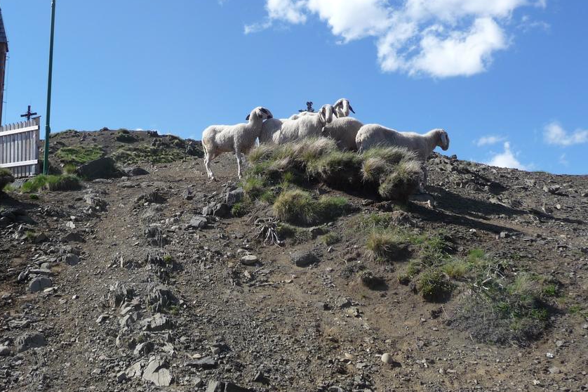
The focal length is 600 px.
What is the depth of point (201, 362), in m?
6.938
